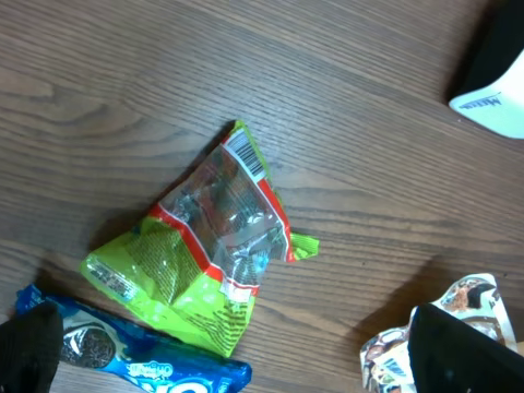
Q1. How far must the jaws travel forward to reach the level of the packet at pixel [111, 345]? No need to be exact.
A1. about 11 cm

Q2. To grab the packet at pixel [111, 345], do I steer left or right?
A2. left

Q3. The snack bag at pixel [179, 269] right of the gripper? Answer yes or no.
A3. no

Q4. How far does the arm still need to advance before the fingertips are even with the snack bag at pixel [179, 269]? No need to be exact.
A4. about 14 cm

